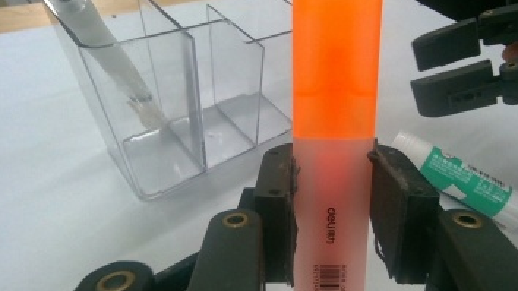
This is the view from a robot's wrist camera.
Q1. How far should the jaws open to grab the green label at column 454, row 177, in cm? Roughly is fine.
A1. 2cm, roughly.

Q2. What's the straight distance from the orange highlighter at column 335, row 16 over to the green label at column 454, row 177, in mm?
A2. Estimated: 169mm.

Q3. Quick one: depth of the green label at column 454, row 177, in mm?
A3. Maybe 212mm.

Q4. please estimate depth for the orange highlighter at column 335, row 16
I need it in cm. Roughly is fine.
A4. Estimated at 8cm.

